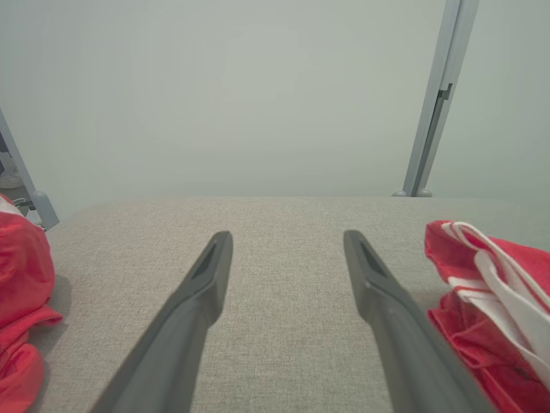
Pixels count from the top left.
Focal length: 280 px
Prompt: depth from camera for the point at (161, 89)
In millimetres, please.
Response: That's 632mm.

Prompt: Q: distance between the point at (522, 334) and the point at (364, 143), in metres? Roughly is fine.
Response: It's about 0.59m.

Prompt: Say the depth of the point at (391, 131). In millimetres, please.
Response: The depth is 652mm.

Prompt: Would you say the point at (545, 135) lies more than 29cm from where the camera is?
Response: yes

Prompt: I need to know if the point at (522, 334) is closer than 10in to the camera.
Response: yes

